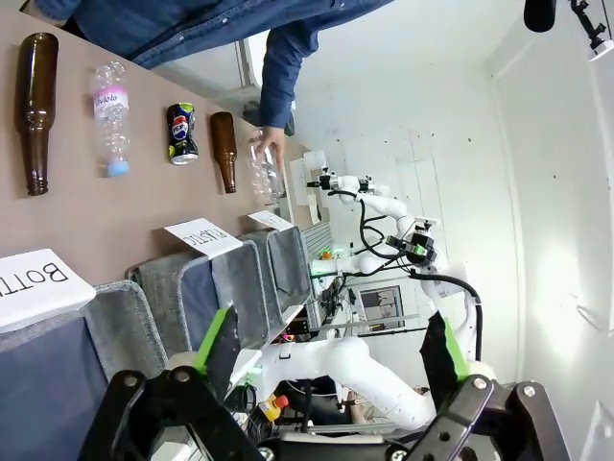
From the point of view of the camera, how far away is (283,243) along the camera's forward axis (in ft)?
3.412

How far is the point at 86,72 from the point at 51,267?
0.992ft

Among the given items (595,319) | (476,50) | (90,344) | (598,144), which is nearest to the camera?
(90,344)

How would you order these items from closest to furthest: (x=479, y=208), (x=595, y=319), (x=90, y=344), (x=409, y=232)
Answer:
(x=90, y=344)
(x=409, y=232)
(x=595, y=319)
(x=479, y=208)

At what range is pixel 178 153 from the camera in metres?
0.601

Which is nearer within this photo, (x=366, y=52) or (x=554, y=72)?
(x=554, y=72)

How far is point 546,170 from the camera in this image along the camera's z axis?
7.047ft

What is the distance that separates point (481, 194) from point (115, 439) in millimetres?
3416

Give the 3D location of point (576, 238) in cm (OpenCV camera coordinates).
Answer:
(182.1, 2.1, 186.2)

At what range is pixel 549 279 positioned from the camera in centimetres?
233.3

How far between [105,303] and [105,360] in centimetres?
7.7

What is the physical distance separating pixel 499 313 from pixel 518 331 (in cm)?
31.6

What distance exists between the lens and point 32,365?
10.90 inches

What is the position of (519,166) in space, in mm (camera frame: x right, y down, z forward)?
(1859, -602, 2618)

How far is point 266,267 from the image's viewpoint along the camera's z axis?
0.774 m

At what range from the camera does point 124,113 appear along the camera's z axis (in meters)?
0.436

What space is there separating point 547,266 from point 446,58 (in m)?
1.992

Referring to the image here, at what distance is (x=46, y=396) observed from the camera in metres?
0.285

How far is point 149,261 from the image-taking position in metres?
0.523

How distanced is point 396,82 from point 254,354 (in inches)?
124.08

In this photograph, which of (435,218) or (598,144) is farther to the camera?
(435,218)

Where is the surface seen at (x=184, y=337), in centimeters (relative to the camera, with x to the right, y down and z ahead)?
(-16.7, 13.9, 44.1)

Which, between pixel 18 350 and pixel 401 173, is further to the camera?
pixel 401 173
